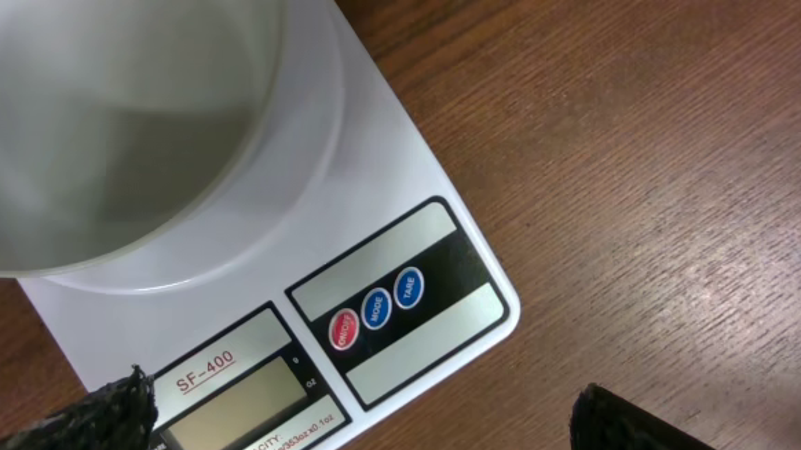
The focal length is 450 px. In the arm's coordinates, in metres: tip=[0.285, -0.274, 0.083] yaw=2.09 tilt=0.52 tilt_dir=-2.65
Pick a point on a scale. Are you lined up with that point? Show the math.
Scale: pixel (307, 303)
Going straight down, the gripper lands at: (365, 350)
Gap right in the picture ≈ -0.022 m
Gap up in the picture ≈ 0.017 m
Picture right, in the arm's axes = (cos(yaw), sin(yaw)) = (cos(2.09), sin(2.09)) = (-0.496, 0.868)
Picture up, in the arm's axes = (-sin(yaw), cos(yaw)) = (-0.868, -0.496)
Move = gap right · picture right + gap up · picture up = -0.022 · (-0.496, 0.868) + 0.017 · (-0.868, -0.496) = (-0.004, -0.028) m
Target = tip + move = (0.285, -0.274) + (-0.004, -0.028) = (0.281, -0.302) m
Length of the move = √((-0.004)² + (-0.028)²) = 0.028 m
Lined up (within 0.02 m)? 0.028 ≥ 0.02, so no
